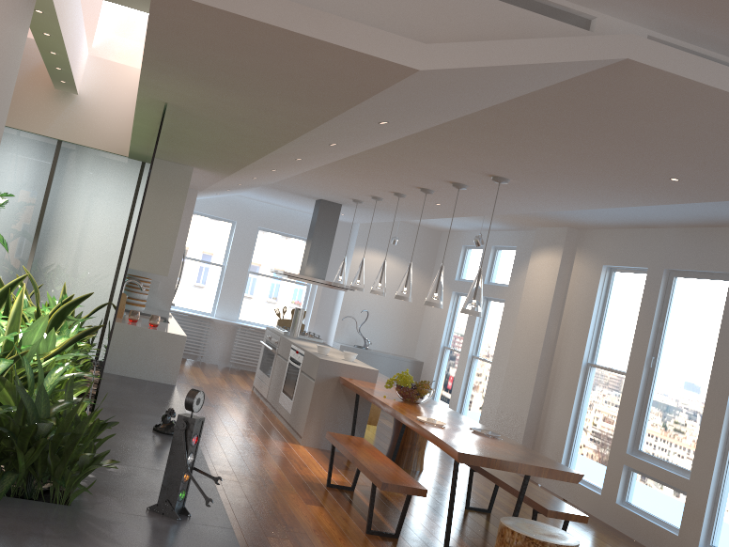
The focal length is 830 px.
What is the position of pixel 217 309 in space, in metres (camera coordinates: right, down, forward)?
(-2.20, 0.54, 12.43)

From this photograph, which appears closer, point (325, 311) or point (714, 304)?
point (714, 304)

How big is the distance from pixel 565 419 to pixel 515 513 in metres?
3.08

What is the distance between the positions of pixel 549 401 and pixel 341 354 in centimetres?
225

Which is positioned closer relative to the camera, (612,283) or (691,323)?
(691,323)

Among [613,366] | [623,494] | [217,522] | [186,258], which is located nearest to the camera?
[217,522]

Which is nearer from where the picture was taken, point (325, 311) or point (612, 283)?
point (612, 283)

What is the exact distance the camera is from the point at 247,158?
585cm

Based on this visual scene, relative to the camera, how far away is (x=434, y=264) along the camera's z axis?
42.0 feet

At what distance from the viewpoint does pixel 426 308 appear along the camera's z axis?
12727 mm

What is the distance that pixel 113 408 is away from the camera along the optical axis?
225 inches

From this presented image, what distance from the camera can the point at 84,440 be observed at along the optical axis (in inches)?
155

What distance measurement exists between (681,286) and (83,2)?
5.96m

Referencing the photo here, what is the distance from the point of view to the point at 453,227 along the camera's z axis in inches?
465

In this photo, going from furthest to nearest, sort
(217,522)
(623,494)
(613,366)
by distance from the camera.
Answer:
(613,366)
(623,494)
(217,522)

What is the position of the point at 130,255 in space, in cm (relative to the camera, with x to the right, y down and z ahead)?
(-122, -10, 431)

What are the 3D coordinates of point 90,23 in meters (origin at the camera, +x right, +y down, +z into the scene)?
(-2.52, -2.30, 7.54)

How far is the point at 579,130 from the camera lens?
408cm

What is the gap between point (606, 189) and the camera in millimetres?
5442

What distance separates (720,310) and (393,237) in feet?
18.4

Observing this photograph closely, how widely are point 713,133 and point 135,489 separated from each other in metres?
3.09

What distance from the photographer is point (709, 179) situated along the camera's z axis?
4506 millimetres

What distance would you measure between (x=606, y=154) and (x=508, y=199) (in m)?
2.35
